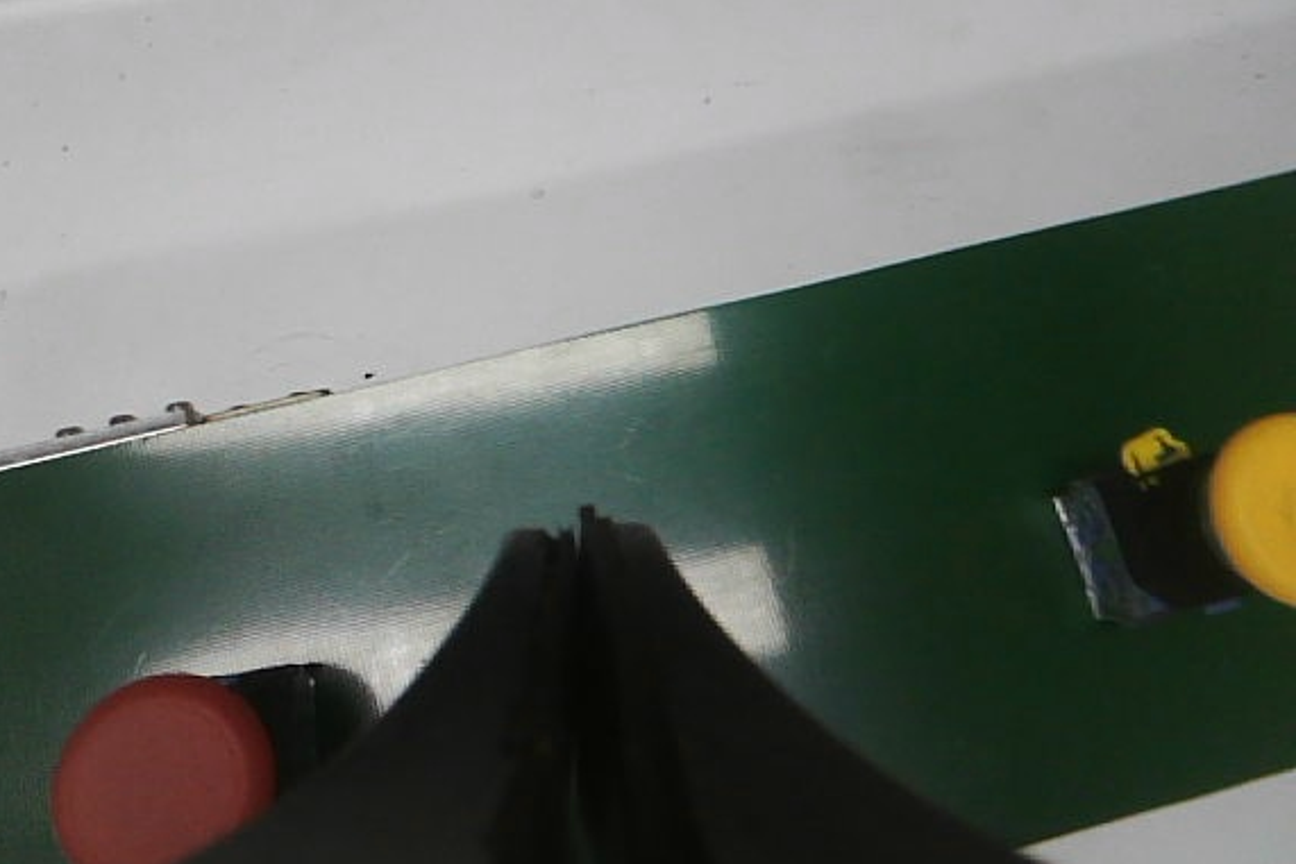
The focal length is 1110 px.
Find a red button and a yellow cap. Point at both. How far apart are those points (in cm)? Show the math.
Red button: at (169, 765), depth ≈ 19.6 cm
Yellow cap: at (1254, 477), depth ≈ 21.2 cm
Offset in the image plane ≈ 20.5 cm
Depth offset = 21.2 - 19.6 = 1.6 cm
Straight-line distance = √(offset in the image plane² + depth offset²) = √(20.5² + 1.6²) = 20.6 cm
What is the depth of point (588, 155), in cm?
37.7
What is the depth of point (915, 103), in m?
0.383
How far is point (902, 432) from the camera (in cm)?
28.5
